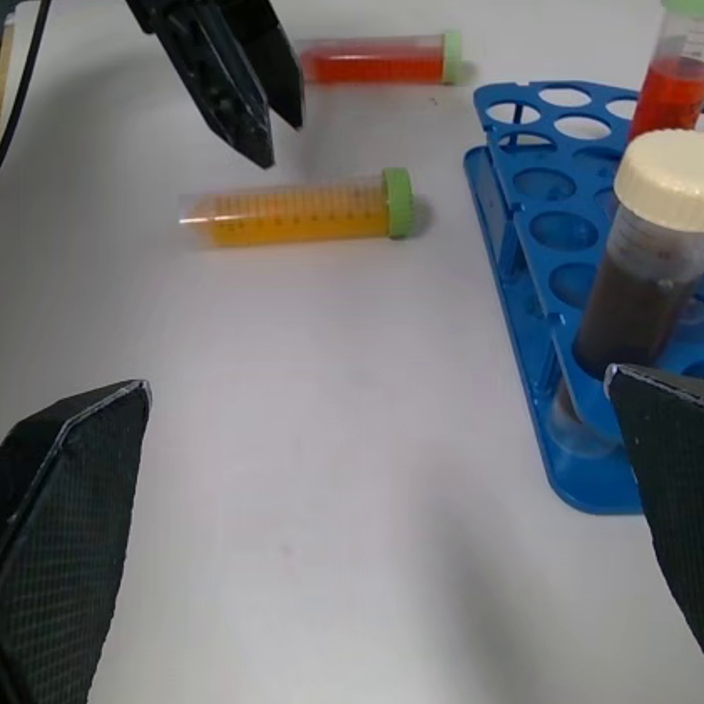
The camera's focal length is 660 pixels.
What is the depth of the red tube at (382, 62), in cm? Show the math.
True size ≈ 3.0 cm
Edge pixels: (382, 39), (382, 84)
Size in pixels = 84 - 39 = 45 px
Depth = focal length × true size / size in pixels = 660 × 3.0 / 45 = 44.0 cm
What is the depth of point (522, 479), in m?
0.24
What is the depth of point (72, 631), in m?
0.07
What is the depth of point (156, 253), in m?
0.34
